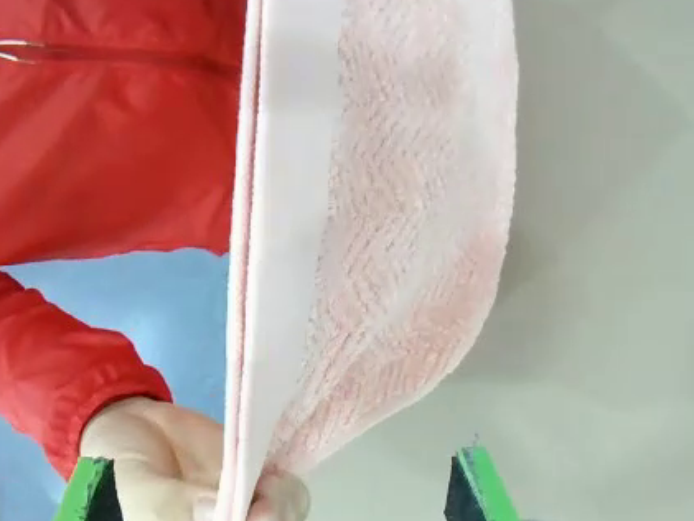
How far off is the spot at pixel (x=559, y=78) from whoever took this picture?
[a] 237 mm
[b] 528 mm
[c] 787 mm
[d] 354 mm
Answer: [b] 528 mm
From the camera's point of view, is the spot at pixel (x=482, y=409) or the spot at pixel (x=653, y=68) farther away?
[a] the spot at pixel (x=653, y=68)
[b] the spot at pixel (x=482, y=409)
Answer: [b] the spot at pixel (x=482, y=409)
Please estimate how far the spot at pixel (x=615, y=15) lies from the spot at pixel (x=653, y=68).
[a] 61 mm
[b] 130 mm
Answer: [a] 61 mm
